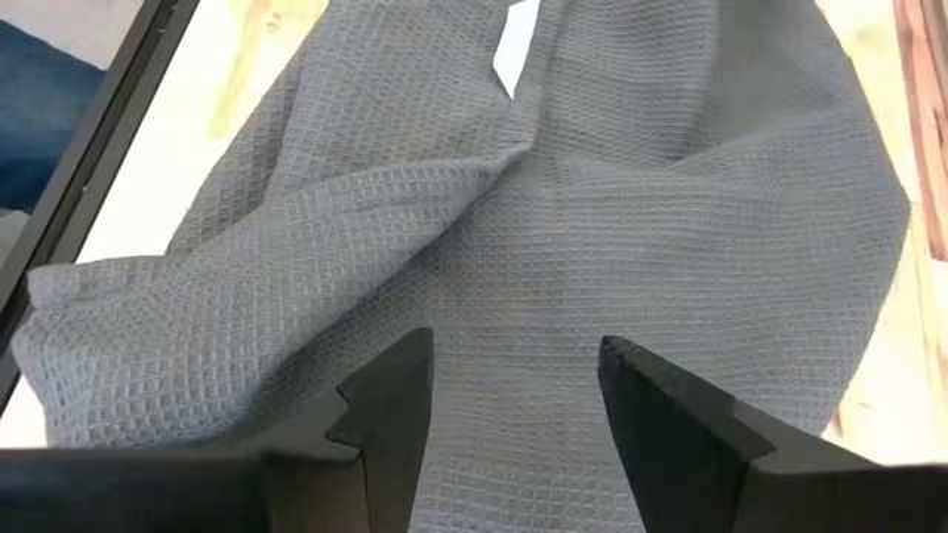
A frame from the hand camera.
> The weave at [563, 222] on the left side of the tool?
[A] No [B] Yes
A
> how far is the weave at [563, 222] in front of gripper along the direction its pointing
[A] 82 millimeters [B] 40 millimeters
A
